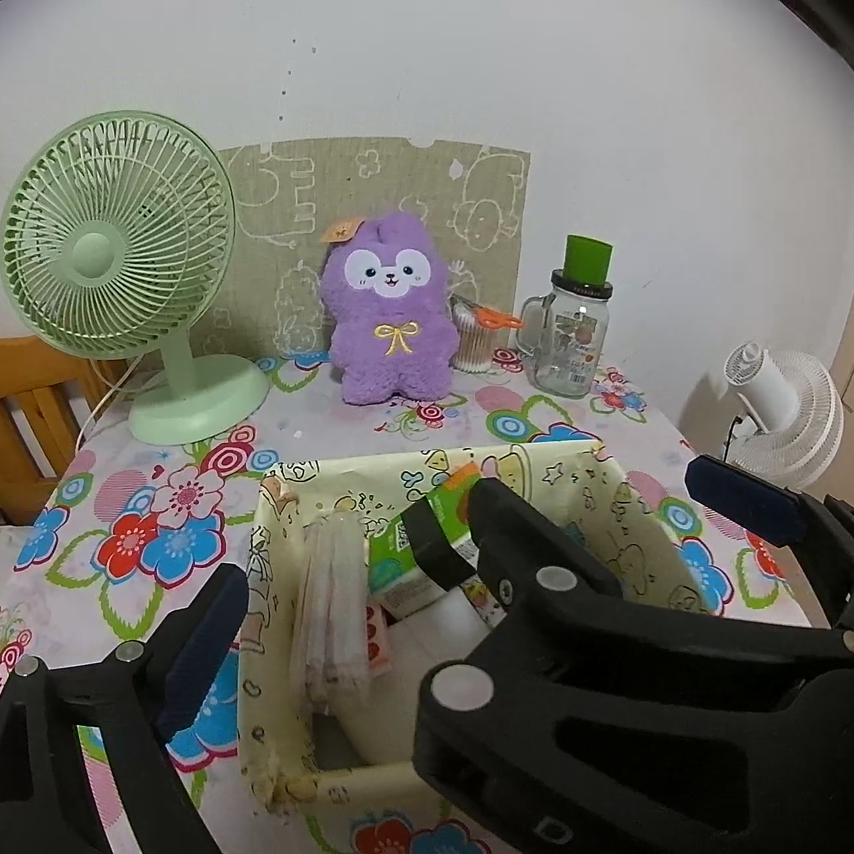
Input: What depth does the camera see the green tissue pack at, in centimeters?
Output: roughly 18.1 cm
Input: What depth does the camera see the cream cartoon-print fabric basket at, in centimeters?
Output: roughly 21.4 cm
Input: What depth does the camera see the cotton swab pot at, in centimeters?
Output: roughly 45.1 cm
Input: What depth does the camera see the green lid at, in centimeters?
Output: roughly 35.0 cm
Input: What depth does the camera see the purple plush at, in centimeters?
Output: roughly 38.6 cm
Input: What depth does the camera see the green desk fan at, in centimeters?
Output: roughly 20.8 cm
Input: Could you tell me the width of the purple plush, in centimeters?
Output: roughly 12.5 cm
